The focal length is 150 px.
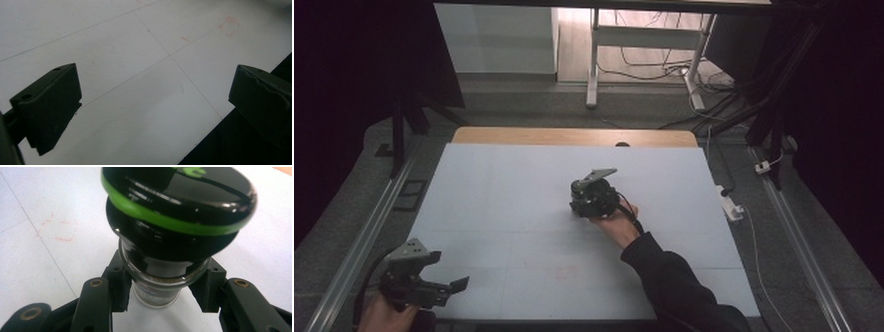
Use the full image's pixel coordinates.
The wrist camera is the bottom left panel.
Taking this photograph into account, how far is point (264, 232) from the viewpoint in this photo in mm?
160

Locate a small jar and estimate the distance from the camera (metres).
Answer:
[156,289], 0.068 metres

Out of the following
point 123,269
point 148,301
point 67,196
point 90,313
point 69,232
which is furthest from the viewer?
point 67,196

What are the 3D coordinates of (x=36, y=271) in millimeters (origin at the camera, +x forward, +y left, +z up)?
(145, 107, -22)

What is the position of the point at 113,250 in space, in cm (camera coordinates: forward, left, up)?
(15.5, 3.3, -0.1)

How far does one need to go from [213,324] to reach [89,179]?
227 millimetres

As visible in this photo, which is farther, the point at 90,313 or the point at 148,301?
the point at 148,301

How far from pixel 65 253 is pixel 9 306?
0.207 feet

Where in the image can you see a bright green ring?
(172, 223)

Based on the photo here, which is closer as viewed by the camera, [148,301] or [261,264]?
[148,301]

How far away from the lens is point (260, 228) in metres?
0.163

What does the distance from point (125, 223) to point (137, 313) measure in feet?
0.319

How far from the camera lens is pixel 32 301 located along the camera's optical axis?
132mm

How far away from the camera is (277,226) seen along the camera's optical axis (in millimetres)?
163

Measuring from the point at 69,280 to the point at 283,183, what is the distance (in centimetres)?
28.1

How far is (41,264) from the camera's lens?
0.149 m

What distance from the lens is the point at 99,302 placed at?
0.181 ft

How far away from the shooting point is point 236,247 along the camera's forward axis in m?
0.153

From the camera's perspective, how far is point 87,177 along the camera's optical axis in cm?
21.0
